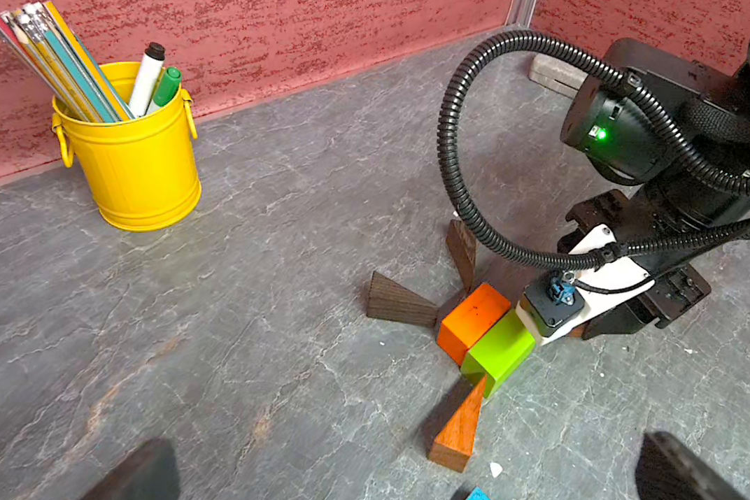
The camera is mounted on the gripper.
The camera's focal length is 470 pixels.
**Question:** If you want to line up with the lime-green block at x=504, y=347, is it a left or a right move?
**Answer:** right

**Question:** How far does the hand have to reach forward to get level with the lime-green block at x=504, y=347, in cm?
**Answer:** 21.8

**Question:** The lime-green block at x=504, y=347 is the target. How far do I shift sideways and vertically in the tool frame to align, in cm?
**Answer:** 7.6 right; 18.3 down

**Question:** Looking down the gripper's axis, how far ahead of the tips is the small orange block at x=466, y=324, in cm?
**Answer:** 23.4

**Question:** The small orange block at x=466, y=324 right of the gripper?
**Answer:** Yes

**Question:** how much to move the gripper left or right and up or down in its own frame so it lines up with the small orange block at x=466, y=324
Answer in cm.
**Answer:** 4.8 right; 17.5 down

